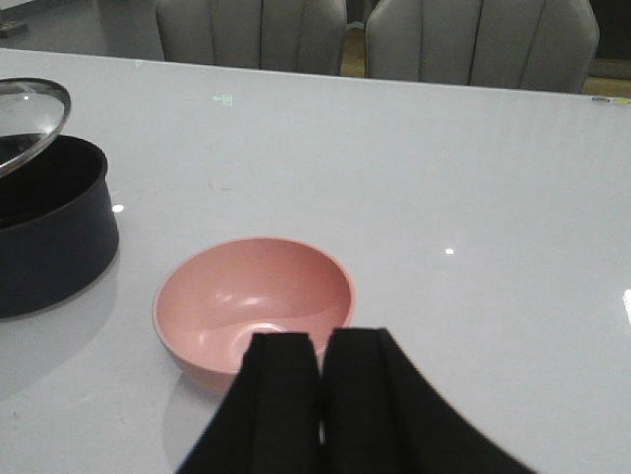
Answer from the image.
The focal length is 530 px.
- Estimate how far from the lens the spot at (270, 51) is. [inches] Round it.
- 53 inches
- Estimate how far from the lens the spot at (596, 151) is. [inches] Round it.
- 26 inches
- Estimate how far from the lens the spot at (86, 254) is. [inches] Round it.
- 17 inches
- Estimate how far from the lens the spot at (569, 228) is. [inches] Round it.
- 21 inches
